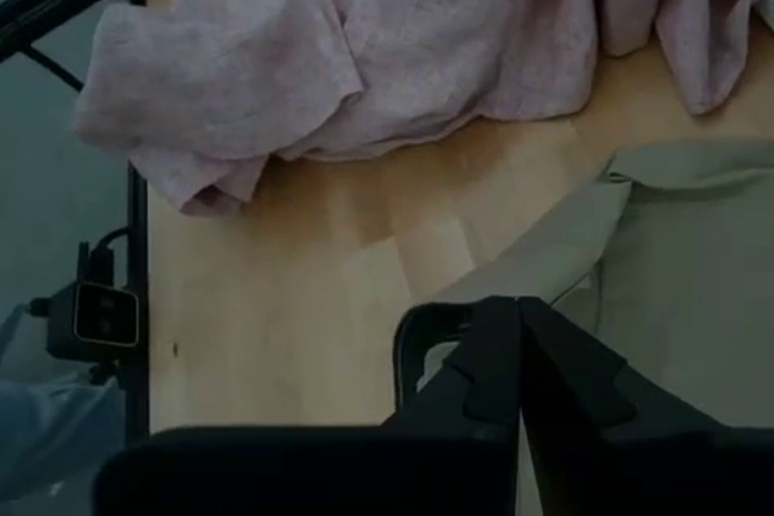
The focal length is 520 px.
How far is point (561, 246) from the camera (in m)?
0.237
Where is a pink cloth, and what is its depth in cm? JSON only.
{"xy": [336, 44], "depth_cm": 30.5}
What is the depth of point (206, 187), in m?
0.363
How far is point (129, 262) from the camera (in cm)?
41.1
